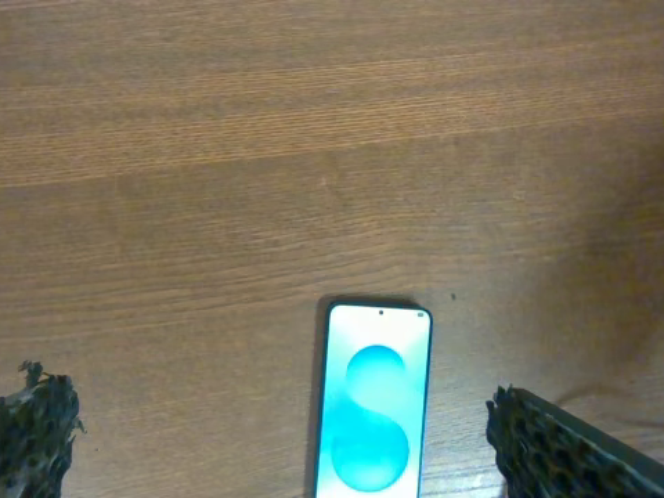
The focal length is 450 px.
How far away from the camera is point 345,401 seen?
1.040 feet

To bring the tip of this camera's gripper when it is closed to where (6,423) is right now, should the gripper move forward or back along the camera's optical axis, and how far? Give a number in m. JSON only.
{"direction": "back", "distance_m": 0.025}

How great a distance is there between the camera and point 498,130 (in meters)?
0.356

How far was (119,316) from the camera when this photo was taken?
11.60 inches

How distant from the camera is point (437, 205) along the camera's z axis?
34.4cm

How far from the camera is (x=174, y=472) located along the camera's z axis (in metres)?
0.299

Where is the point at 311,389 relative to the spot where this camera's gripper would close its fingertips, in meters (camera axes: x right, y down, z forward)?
(-0.005, 0.066, 0.226)

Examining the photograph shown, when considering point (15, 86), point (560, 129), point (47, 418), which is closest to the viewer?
point (47, 418)

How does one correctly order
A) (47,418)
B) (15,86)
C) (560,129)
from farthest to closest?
(560,129) > (15,86) > (47,418)

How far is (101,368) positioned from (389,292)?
0.208 m

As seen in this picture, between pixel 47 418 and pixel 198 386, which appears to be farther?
pixel 198 386

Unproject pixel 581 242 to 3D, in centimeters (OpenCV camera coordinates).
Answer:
(19.4, -0.5, 36.7)

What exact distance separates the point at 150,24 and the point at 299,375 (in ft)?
0.884

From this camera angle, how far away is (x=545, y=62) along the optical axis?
366mm

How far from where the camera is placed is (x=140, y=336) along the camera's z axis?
0.297 metres

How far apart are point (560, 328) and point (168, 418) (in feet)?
0.984

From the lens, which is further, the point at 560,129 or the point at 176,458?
the point at 560,129

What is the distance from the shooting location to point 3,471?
0.069 metres

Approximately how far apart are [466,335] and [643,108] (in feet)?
0.773

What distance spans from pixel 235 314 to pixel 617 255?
0.990 feet

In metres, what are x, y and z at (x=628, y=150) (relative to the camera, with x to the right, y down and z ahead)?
(0.236, -0.079, 0.378)

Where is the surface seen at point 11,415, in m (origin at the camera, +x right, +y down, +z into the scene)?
(-0.055, 0.029, 0.072)

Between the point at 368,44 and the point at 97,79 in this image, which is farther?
the point at 368,44

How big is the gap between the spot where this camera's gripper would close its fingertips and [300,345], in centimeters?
22.8

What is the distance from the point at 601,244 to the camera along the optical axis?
1.216 feet

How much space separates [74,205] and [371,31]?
24.8 cm

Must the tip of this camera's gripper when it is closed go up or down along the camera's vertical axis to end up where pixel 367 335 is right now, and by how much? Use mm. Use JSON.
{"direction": "down", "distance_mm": 27}
